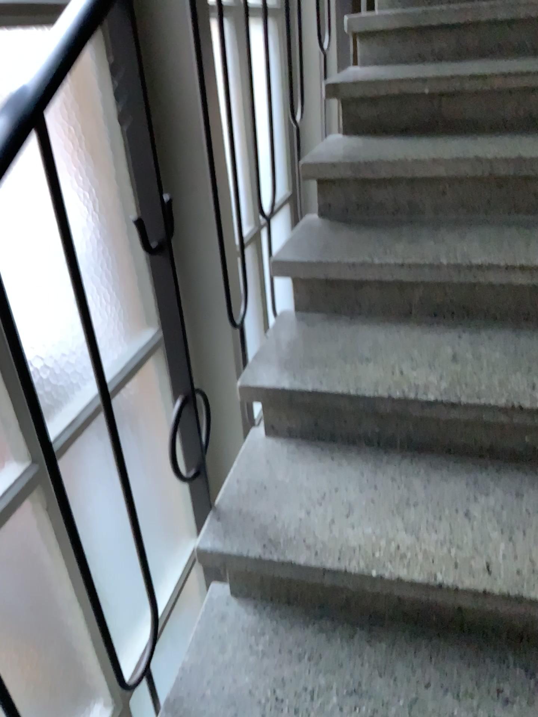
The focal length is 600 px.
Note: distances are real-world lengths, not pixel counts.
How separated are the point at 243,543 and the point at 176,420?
259mm

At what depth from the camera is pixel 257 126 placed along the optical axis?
9.29 ft

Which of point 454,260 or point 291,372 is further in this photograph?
point 454,260

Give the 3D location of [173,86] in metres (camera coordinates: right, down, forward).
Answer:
(-0.24, -0.68, 1.55)

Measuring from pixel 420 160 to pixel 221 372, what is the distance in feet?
2.87

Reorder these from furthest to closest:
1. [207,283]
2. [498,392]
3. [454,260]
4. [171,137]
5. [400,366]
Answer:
1. [207,283]
2. [171,137]
3. [454,260]
4. [400,366]
5. [498,392]

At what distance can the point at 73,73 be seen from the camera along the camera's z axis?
1.53 metres

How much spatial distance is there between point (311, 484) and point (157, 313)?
46cm

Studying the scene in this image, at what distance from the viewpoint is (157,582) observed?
6.54 feet

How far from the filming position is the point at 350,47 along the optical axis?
2.07 m

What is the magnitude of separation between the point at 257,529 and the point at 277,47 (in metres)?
2.48

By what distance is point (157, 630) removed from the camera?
1.84 meters

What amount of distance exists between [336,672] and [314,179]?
4.04ft

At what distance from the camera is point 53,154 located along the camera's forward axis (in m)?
1.50

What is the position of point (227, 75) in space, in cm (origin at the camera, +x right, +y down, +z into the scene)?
(-15, -98, 215)

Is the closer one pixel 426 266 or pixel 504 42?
pixel 426 266

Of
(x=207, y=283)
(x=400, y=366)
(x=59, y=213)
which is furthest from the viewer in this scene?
(x=207, y=283)

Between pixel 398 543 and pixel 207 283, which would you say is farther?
pixel 207 283

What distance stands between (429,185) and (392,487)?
2.78 feet

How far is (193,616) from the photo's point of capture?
2154mm

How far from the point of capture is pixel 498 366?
48.9 inches

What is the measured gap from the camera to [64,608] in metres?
1.39

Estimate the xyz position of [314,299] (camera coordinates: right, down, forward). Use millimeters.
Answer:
(118, -131, 1546)
